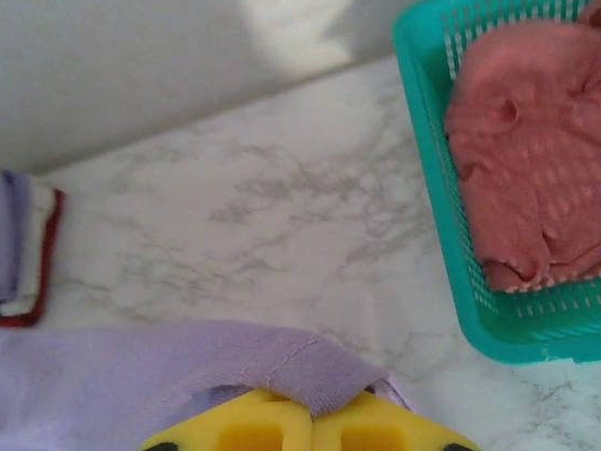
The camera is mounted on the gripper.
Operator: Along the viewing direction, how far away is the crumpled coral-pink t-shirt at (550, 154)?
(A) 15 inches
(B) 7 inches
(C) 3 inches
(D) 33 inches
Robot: A
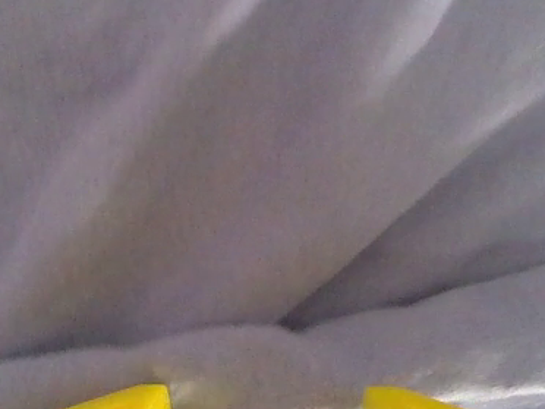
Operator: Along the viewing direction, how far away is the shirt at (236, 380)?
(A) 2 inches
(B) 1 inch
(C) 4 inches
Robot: C
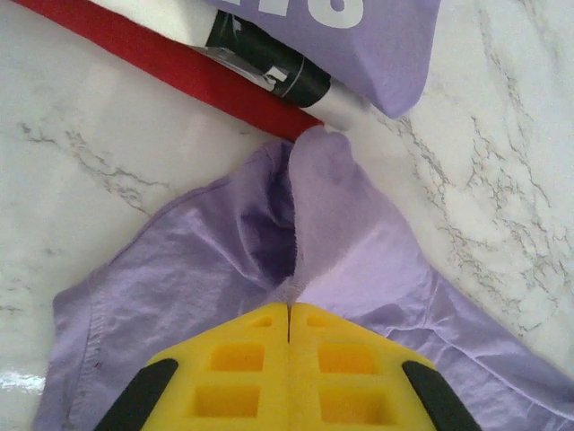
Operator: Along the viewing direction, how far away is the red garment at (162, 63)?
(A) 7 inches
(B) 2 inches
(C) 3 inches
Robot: A
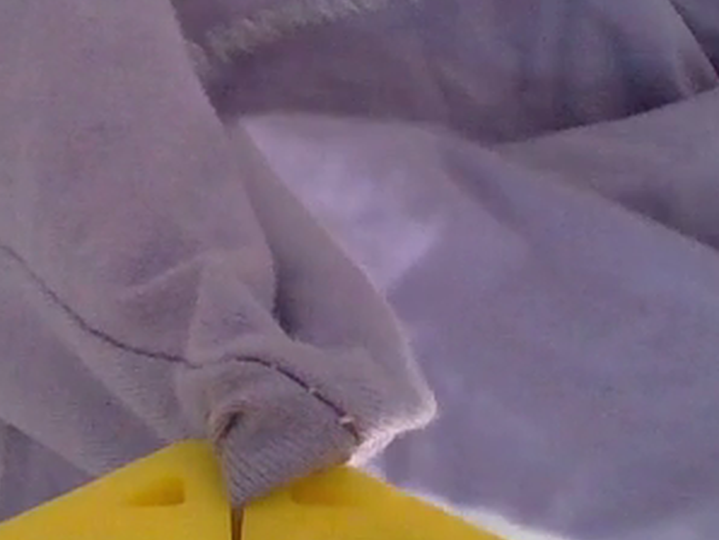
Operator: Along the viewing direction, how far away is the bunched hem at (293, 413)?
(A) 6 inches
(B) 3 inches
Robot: B
